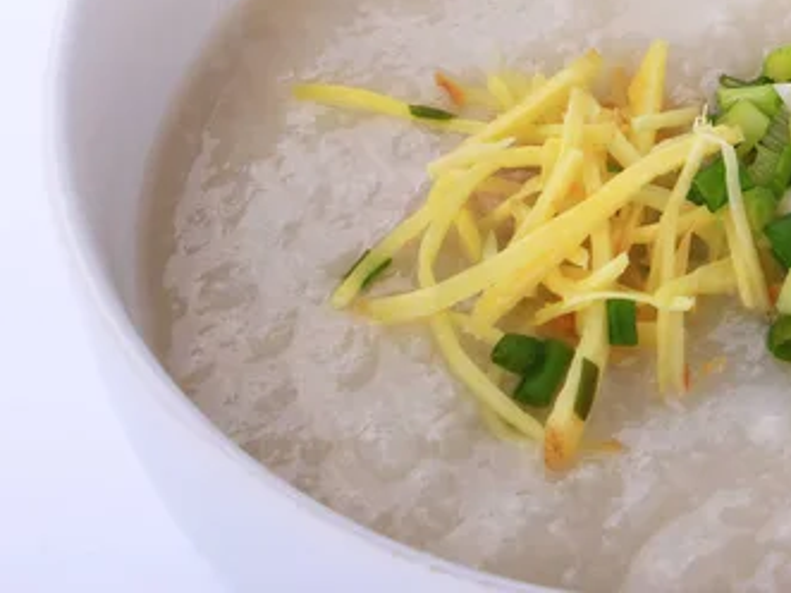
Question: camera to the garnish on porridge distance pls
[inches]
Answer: 11.7

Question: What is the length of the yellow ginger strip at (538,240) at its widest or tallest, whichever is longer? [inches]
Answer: 1.6

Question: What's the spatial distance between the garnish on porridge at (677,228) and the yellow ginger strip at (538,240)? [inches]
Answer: 0.6

